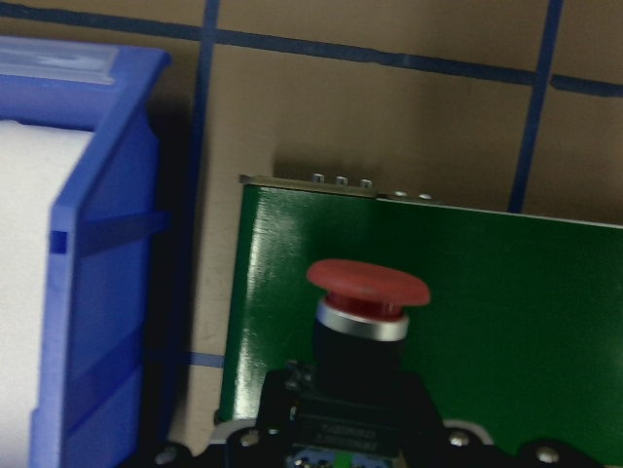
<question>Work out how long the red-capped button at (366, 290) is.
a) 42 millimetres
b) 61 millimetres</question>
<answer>a) 42 millimetres</answer>
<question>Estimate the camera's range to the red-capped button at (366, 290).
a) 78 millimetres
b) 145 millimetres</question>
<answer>b) 145 millimetres</answer>
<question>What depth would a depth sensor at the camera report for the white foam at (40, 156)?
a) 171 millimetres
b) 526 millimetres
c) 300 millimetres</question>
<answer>c) 300 millimetres</answer>
